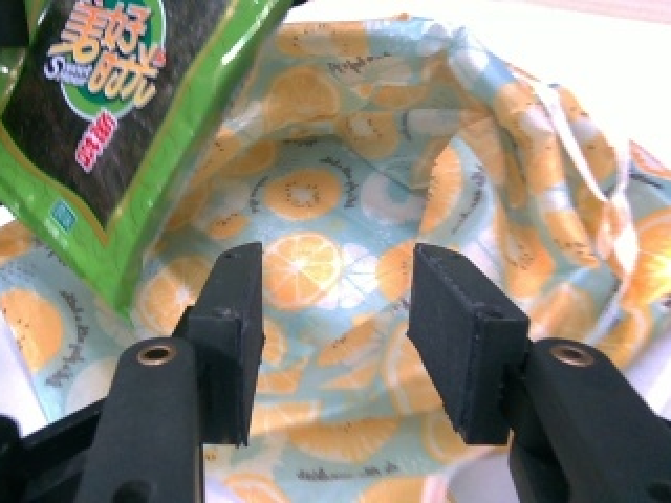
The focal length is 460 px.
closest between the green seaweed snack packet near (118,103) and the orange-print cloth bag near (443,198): The green seaweed snack packet.
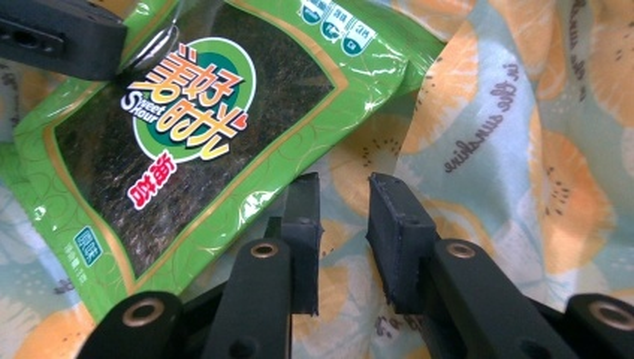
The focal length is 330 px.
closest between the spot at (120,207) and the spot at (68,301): The spot at (120,207).
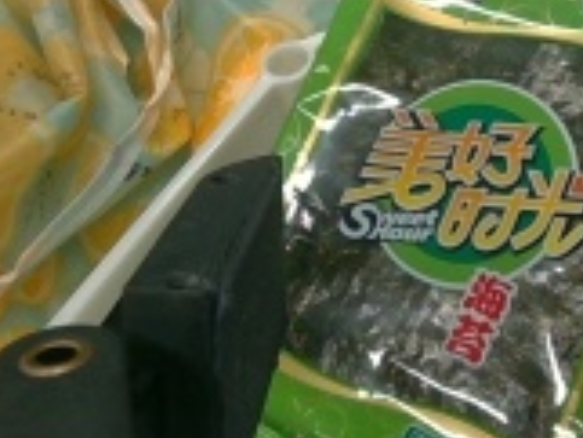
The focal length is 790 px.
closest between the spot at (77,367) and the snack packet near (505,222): The spot at (77,367).
